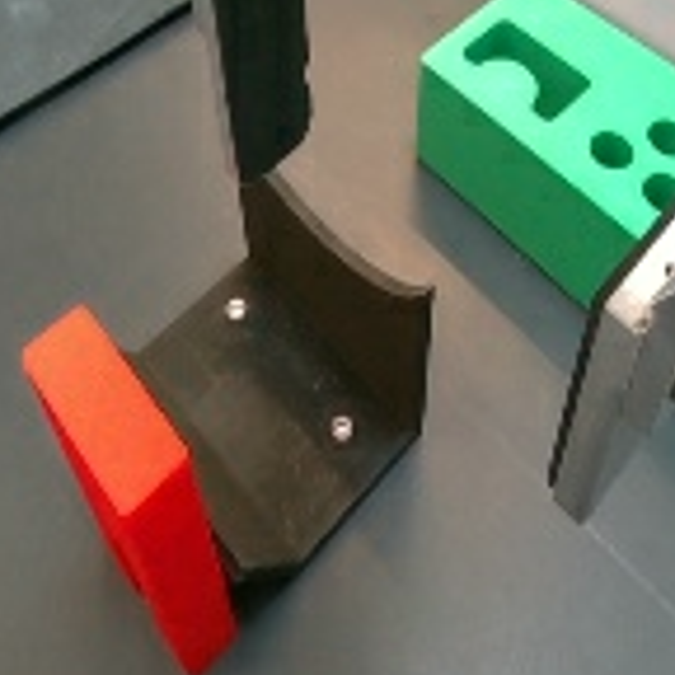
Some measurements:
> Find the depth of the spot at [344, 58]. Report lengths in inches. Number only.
19.0
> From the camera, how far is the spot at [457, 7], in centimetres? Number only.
50.6
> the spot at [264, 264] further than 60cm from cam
nope
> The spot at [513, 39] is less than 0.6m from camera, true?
yep
